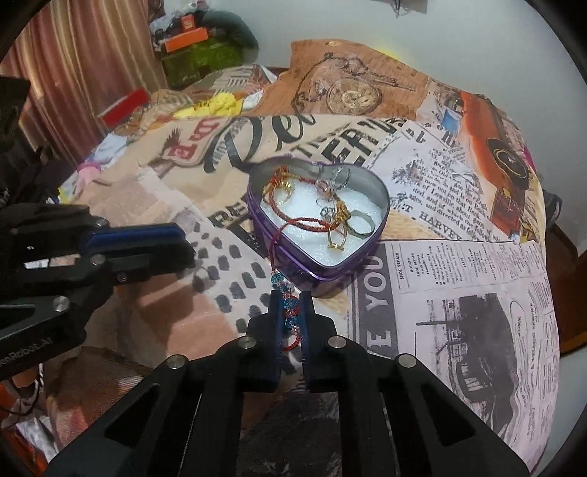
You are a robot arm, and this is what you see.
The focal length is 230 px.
What distance separates the spot at pixel [317, 426] from the camera? -> 8.2 cm
which is nearer, the spot at pixel [164, 78] or the purple heart-shaped tin located at [332, 274] -> the purple heart-shaped tin located at [332, 274]
Say whether the spot at pixel [317, 294] sits closer to the lens than the spot at pixel [260, 347] does. -> no
Which one's nearer, the spot at pixel [258, 206] or the spot at pixel [385, 151]? -> the spot at pixel [258, 206]
What's the distance to the spot at pixel [269, 285] from the camera position? -> 14.1 cm
